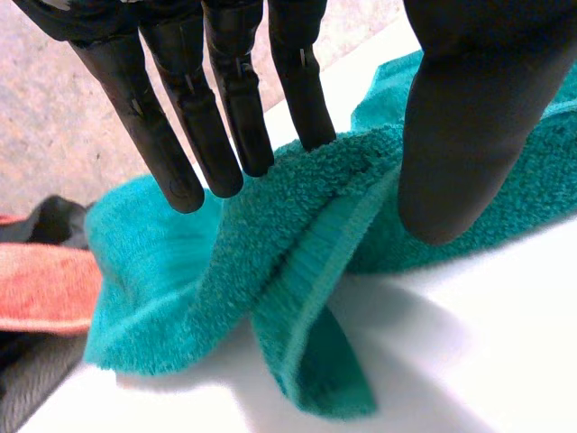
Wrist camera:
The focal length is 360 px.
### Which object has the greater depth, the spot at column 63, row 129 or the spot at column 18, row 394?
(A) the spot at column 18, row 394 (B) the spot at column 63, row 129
B

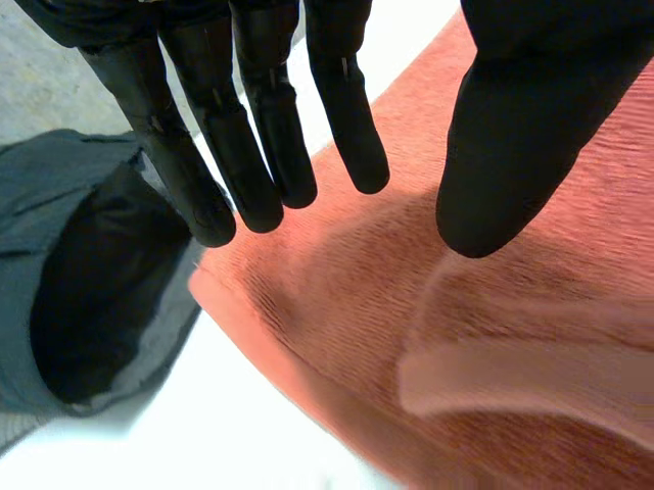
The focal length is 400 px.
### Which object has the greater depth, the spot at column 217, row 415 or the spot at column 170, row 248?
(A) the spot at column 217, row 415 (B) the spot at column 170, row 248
B

